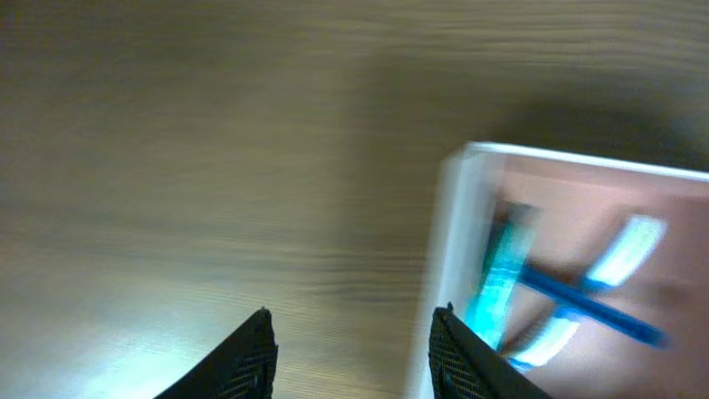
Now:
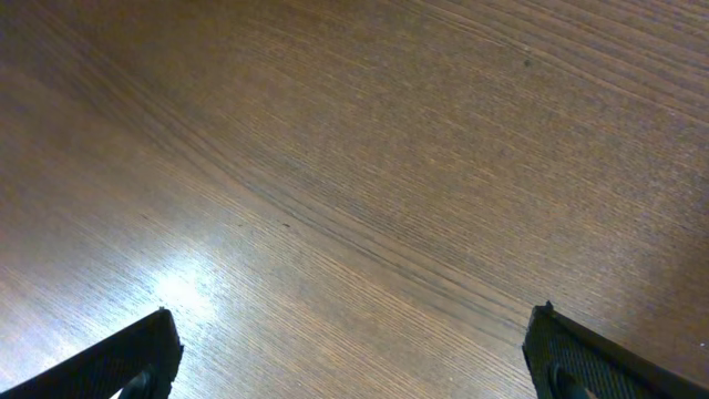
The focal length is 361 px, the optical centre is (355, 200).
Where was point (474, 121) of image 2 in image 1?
[189, 108]
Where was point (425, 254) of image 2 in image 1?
[192, 233]
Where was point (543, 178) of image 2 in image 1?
[254, 134]
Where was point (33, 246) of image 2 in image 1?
out of view
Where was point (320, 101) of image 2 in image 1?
[67, 137]
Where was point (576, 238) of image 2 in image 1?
[296, 172]
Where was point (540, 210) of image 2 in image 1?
[261, 160]
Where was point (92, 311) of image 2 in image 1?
out of view
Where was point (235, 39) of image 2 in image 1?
out of view
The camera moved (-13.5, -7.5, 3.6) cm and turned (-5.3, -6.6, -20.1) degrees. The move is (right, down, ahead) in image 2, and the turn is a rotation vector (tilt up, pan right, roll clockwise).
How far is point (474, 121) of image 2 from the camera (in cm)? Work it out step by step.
Match in image 1: (189, 108)
Lens distortion: small
Without the rotation = (189, 108) rotated by (5.3, 6.6, 20.1) degrees = (278, 32)
Disparity in x = 278 - 474 = -196 px
Pixels from centre = 278 - 355 = -77 px
Depth = (focal length * move right - pixels from centre * move ahead) / disparity = (361 * (-13.5) - (-77) * 3.6) / (-196) = (-4873.5 - (-277.2)) / (-196) = -4596.3 / (-196) = 23.5 cm
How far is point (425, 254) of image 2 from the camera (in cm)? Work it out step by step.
Match in image 1: (192, 233)
Lens distortion: small
Without the rotation = (192, 233) rotated by (5.3, 6.6, 20.1) degrees = (243, 151)
Disparity in x = 243 - 425 = -182 px
Pixels from centre = 243 - 355 = -112 px
Depth = (focal length * move right - pixels from centre * move ahead) / disparity = (361 * (-13.5) - (-112) * 3.6) / (-182) = (-4873.5 - (-403.2)) / (-182) = -4470.3 / (-182) = 24.6 cm
